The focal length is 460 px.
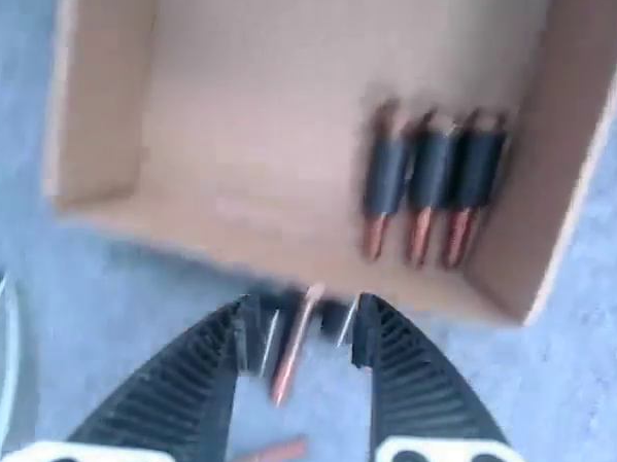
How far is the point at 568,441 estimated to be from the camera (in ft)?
0.812

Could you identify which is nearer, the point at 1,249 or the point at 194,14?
the point at 194,14

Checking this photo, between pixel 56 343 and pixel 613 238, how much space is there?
29.9 cm

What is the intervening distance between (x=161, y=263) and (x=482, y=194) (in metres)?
0.168

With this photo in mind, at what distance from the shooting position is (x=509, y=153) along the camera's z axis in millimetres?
219

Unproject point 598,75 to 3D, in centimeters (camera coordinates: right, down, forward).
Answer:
(10.4, -5.6, 16.4)

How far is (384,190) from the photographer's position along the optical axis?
8.66 inches

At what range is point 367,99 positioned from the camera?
0.748 ft

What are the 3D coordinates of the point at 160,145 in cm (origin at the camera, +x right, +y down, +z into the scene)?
(-7.6, -4.4, 24.0)

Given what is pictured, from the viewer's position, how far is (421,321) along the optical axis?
0.242 m

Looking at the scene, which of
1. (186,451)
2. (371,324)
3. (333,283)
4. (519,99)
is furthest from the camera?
(519,99)

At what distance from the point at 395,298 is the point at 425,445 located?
117mm

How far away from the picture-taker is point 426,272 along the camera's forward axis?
0.232 metres

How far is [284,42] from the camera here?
0.228 metres

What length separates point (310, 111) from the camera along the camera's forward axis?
23.2 centimetres

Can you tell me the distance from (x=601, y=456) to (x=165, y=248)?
26.1 cm

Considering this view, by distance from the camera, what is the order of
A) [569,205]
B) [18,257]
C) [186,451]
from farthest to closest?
[18,257] > [569,205] > [186,451]

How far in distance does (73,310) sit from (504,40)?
0.860ft

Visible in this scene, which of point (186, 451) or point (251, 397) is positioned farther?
point (251, 397)

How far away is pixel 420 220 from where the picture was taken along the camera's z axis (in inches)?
8.85

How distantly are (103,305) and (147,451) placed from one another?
201 mm

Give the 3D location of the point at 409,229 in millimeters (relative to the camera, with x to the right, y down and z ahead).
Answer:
(51, -1, 231)

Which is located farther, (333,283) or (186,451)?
(333,283)
